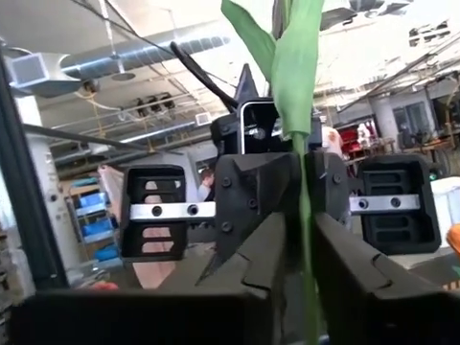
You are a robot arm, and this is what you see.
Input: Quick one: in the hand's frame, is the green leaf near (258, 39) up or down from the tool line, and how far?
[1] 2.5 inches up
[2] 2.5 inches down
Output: [1] 2.5 inches up
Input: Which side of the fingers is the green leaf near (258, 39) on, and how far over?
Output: 0.6 inches to the left
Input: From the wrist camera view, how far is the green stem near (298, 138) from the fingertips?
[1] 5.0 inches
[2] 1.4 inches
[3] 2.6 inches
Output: [2] 1.4 inches
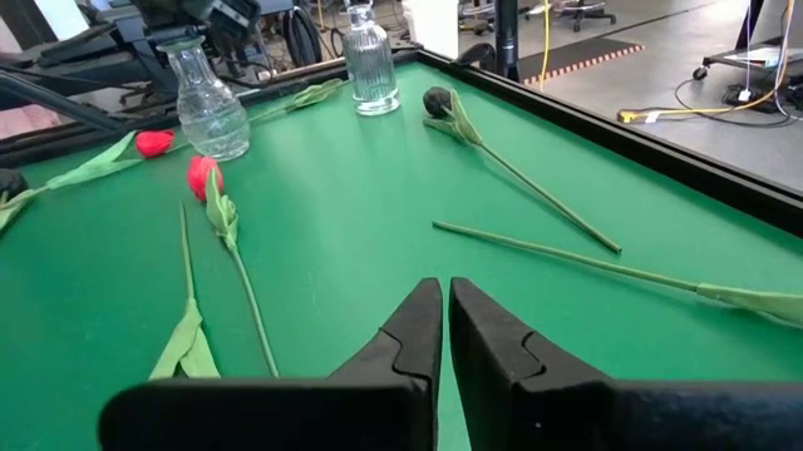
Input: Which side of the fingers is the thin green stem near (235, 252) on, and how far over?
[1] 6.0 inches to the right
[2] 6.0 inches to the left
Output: [2] 6.0 inches to the left
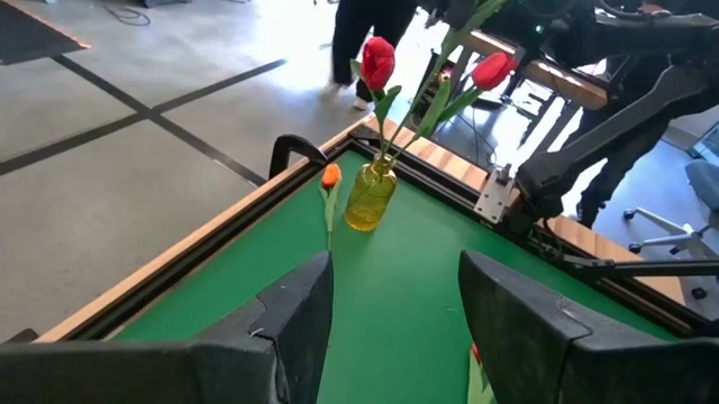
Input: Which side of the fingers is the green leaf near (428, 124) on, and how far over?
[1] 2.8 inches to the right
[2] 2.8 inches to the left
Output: [1] 2.8 inches to the right
